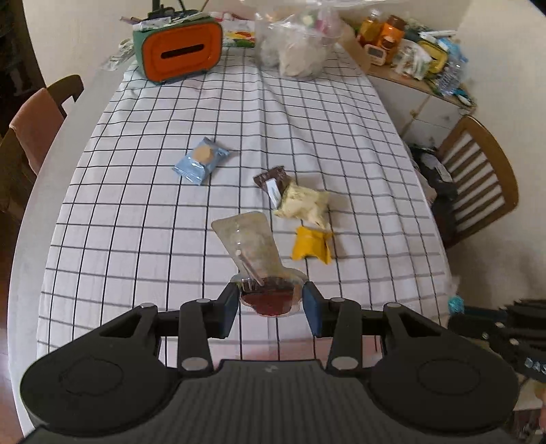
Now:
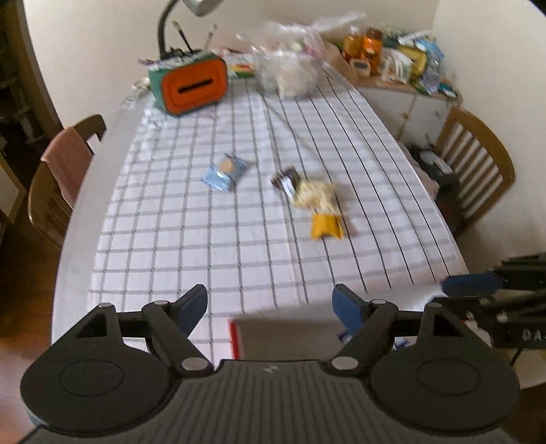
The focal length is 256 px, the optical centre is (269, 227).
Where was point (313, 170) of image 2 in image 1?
[305, 169]
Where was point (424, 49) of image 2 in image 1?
[446, 48]
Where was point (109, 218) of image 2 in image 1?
[66, 205]
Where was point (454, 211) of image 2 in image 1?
[447, 223]
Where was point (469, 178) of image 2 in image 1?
[468, 190]
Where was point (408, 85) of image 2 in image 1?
[422, 83]
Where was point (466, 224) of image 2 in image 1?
[456, 238]
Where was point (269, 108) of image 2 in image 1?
[265, 85]
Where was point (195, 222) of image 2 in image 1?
[158, 221]
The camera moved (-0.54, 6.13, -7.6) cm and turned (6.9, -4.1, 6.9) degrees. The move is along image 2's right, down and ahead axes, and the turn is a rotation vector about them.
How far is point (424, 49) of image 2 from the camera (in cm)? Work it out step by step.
Match in image 1: (446, 48)
Lens distortion: too large to triangulate
Depth ≈ 77.3 cm
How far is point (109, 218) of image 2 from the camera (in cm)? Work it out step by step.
Match in image 1: (66, 205)
Lens distortion: too large to triangulate
Depth ≈ 43.0 cm
